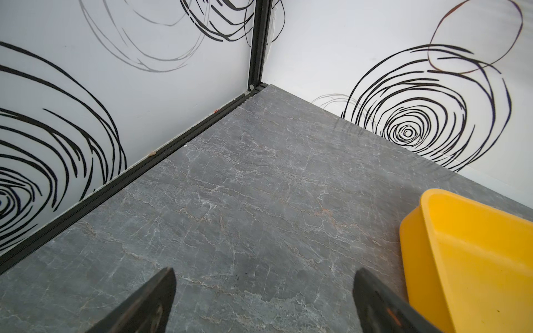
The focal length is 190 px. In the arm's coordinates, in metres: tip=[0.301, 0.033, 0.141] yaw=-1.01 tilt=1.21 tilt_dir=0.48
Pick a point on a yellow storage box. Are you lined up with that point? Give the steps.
Yellow storage box: at (467, 244)
Where the gripper would land if lowered vertically: (238, 311)
Gap right in the image ≈ 0.349 m
Gap up in the image ≈ 0.083 m
Image right, in the arm's axes = (cos(yaw), sin(yaw)) = (cos(-1.01), sin(-1.01)) = (0.532, -0.847)
Image up, in the arm's axes = (-sin(yaw), cos(yaw)) = (0.847, 0.532)
Move = gap right × image right + gap up × image up = 0.349 × (0.532, -0.847) + 0.083 × (0.847, 0.532) = (0.256, -0.251) m
Goal = tip + move = (0.301, 0.033) + (0.256, -0.251) = (0.557, -0.218) m
Distance to move = √(0.256² + (-0.251)²) = 0.359 m
Lined up (within 0.02 m)? 0.359 ≥ 0.02, so no
